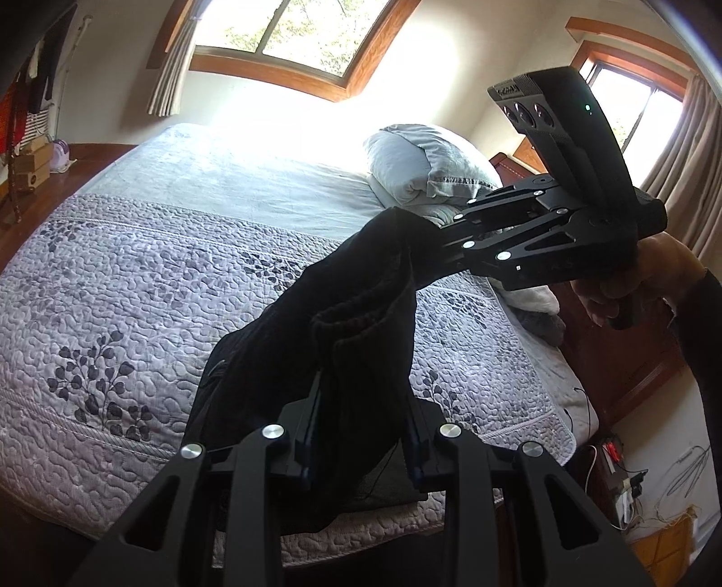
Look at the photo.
The distance between the camera and pixel (398, 107) comes out to 1742 mm.
Checking pixel (438, 359) against pixel (194, 319), the one with less depth is pixel (194, 319).
Between pixel (414, 73) and pixel (398, 107), the distance is 343 mm.
From the viewpoint of this photo, pixel (550, 420) is 664 mm away.
The distance between the camera and pixel (414, 73) comes out to 1556 mm.
